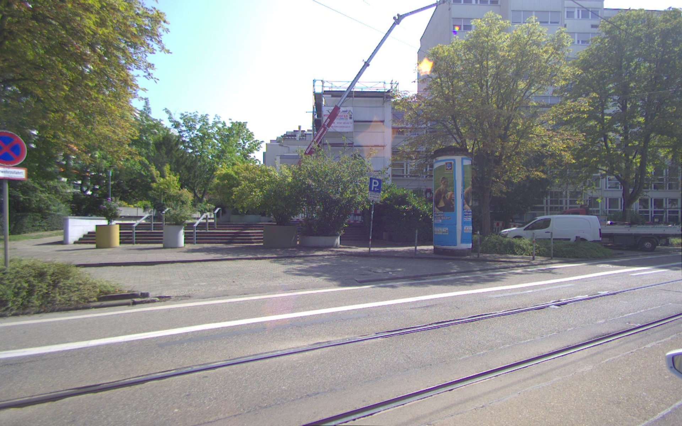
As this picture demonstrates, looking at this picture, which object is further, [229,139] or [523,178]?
[229,139]

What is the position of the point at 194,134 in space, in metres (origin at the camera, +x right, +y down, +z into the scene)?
(-17.68, -9.30, 41.60)

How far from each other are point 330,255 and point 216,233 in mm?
8048

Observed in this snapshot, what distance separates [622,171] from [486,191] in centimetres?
1342

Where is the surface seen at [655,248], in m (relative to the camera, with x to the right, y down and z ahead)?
(15.77, 1.60, 17.68)

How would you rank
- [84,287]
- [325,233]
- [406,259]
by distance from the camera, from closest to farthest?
[84,287]
[406,259]
[325,233]

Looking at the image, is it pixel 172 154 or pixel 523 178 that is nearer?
pixel 523 178

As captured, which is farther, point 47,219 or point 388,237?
point 47,219

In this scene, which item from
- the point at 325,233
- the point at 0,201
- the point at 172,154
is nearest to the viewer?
the point at 325,233

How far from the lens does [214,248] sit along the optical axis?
1528 cm

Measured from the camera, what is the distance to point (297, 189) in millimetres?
15966

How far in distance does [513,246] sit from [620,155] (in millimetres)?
12919

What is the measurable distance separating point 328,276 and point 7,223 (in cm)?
2107

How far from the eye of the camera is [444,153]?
14.0 m

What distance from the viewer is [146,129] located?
3664cm

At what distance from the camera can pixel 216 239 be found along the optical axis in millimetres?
18368

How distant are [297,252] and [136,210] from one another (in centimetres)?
1525

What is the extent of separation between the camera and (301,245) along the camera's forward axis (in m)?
16.9

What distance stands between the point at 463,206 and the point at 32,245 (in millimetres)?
19765

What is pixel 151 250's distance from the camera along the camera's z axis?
564 inches

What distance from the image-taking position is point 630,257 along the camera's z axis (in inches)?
561

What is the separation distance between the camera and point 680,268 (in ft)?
35.4

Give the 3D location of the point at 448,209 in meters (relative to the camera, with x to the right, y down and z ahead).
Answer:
(4.17, -0.25, 13.95)
